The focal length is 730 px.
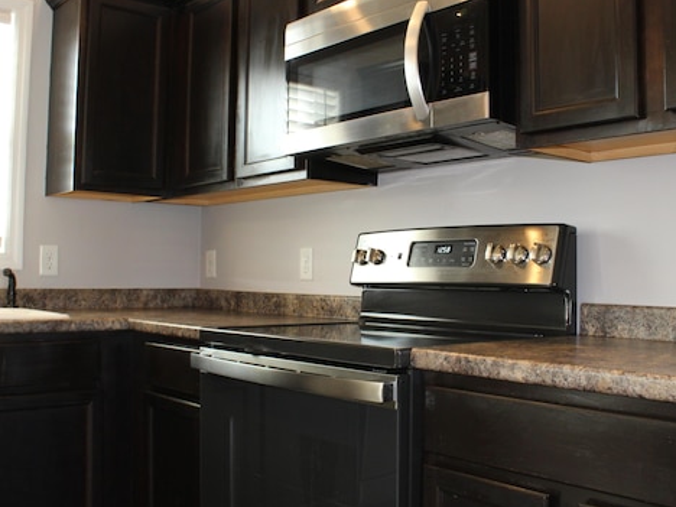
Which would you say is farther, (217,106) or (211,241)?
(211,241)

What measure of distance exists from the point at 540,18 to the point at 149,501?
6.04 feet

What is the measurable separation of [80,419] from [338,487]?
44.3 inches

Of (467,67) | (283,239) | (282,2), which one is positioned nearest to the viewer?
(467,67)

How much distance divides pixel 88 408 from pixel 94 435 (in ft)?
0.30

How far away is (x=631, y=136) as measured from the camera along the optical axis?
1509 millimetres

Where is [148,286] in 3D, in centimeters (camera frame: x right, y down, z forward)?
(-82, 14, 316)

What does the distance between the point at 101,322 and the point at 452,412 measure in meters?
1.38

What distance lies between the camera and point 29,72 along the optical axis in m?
2.88

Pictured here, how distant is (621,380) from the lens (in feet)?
3.69

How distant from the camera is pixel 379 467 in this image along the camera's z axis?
1.45 metres

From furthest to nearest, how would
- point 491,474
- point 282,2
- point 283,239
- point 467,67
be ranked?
point 283,239 > point 282,2 > point 467,67 > point 491,474

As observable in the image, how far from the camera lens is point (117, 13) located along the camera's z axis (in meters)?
2.77

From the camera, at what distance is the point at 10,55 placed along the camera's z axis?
9.37 ft

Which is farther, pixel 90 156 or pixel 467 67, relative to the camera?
pixel 90 156

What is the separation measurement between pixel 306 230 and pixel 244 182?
336mm

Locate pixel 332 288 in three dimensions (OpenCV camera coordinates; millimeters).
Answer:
(-18, 122, 2570)

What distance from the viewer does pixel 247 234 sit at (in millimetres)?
3006

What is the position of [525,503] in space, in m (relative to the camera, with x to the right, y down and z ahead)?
(0.32, 0.43, 1.24)

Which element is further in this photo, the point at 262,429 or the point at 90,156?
the point at 90,156

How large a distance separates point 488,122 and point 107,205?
76.6 inches

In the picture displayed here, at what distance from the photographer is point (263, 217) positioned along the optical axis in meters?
2.92

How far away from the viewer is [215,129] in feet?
8.59
